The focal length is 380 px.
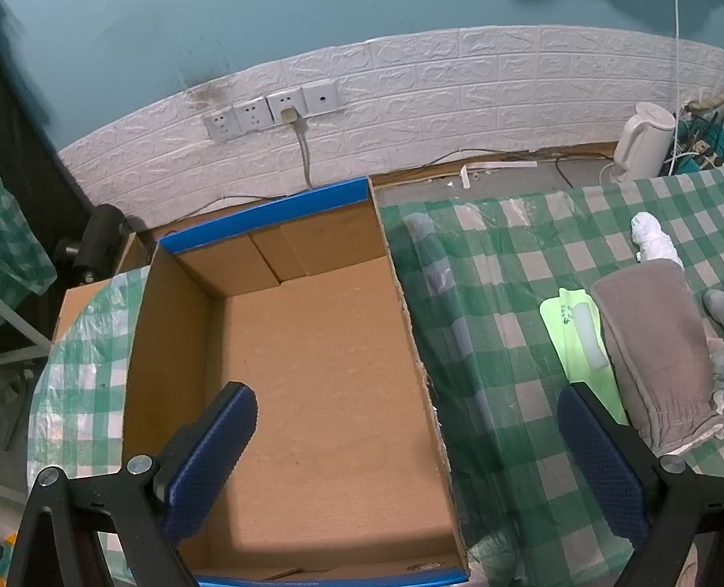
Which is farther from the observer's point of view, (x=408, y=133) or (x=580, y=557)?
(x=408, y=133)

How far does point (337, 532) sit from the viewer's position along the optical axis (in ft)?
0.872

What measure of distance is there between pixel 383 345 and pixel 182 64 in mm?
770

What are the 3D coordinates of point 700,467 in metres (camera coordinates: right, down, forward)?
(0.297, 0.166, 0.207)

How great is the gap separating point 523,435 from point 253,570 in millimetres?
255

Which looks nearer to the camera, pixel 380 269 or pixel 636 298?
pixel 636 298

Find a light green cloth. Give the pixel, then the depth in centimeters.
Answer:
[580,348], 30.4 centimeters

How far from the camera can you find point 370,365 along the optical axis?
34.3 centimetres

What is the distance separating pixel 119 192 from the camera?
0.925m

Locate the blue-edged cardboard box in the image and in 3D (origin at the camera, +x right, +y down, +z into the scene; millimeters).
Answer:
[310, 355], at (-51, 60, 363)

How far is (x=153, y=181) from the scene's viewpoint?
3.006 ft

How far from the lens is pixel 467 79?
2.483ft

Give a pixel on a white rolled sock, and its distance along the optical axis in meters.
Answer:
[656,235], 0.315 meters

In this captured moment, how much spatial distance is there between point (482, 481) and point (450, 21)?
32.46 inches

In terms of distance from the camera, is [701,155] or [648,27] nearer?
[648,27]

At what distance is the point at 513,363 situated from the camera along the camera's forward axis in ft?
1.006

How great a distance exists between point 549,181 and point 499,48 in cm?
40.1

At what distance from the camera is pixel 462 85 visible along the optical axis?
0.770 meters

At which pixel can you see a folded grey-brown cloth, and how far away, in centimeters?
(659,355), 24.0 centimeters

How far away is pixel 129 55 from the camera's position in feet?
1.993

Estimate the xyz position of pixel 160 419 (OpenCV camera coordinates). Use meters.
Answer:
(-0.175, 0.108, 0.278)
